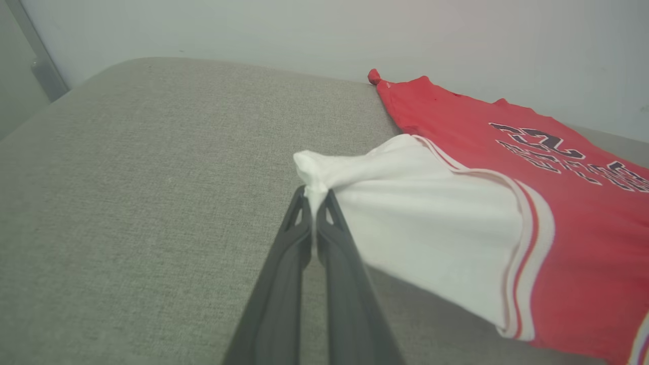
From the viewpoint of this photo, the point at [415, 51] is 510 mm away.
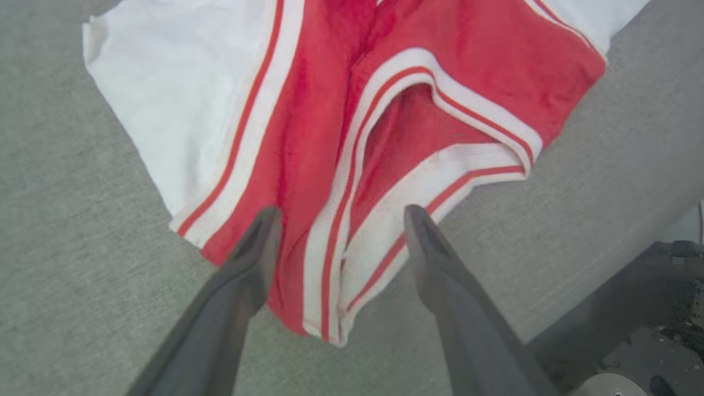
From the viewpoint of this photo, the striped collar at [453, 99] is 160 mm away.
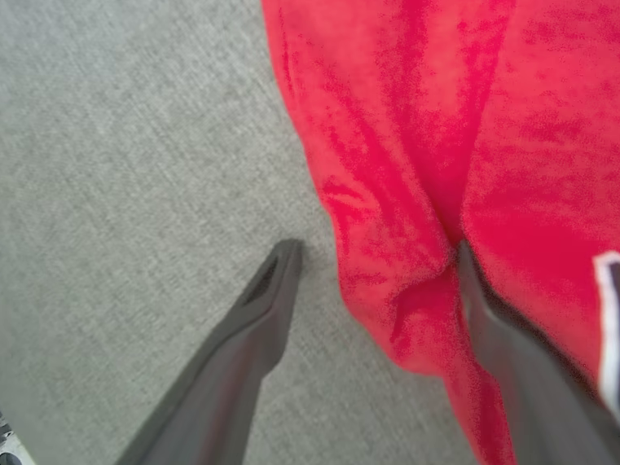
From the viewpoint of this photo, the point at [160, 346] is 109 mm away.
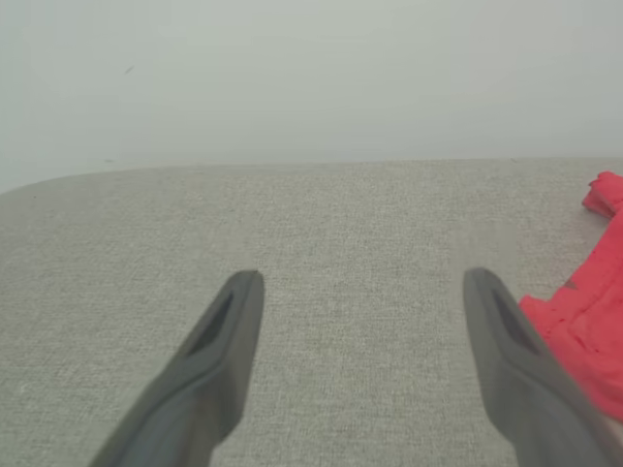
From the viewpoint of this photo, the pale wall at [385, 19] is 521 mm away.
